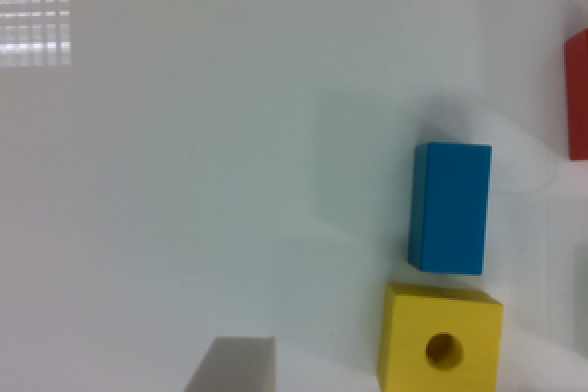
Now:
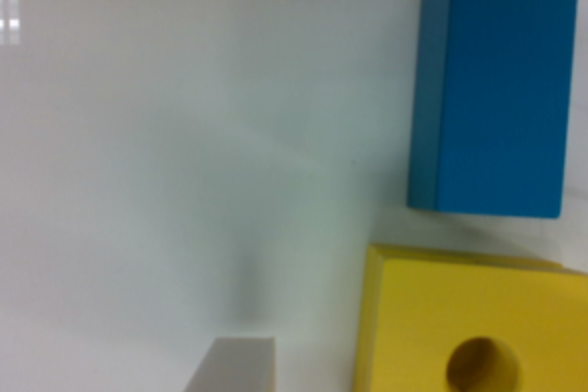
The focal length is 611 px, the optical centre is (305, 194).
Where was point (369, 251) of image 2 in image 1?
[387, 286]
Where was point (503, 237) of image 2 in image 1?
[460, 278]
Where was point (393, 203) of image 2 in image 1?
[400, 260]
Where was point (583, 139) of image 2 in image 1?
[503, 226]
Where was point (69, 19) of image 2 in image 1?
[229, 164]
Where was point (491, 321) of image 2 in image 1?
[448, 325]
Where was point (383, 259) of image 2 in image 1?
[394, 293]
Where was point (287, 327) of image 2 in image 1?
[343, 326]
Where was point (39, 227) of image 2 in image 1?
[213, 273]
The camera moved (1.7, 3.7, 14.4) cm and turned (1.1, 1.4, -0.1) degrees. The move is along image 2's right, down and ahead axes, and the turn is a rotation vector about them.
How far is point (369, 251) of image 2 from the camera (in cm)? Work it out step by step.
Match in image 1: (387, 286)
Lens distortion: small
Corrected for the turn = (387, 286) rotated by (-1.1, -1.4, 0.1) degrees = (372, 298)
Disparity in y = 298 - 251 = 47 px
Pixels from centre = 298 - 194 = 104 px
Depth = (focal length · move down - pixels from centre · move ahead) / disparity = (611 · 3.7 - 104 · 14.4) / 47 = (2260.7 - 1497.6) / 47 = 763.1 / 47 = 16.2 cm
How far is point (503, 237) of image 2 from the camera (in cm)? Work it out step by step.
Match in image 1: (460, 278)
Lens distortion: small
Corrected for the turn = (460, 278) rotated by (-1.1, -1.4, 0.1) degrees = (444, 290)
Disparity in x = 444 - 503 = -59 px
Pixels from centre = 444 - 305 = 139 px
Depth = (focal length · move right - pixels from centre · move ahead) / disparity = (611 · 1.7 - 139 · 14.4) / (-59) = (1038.7 - 2001.6) / (-59) = -962.9 / (-59) = 16.3 cm
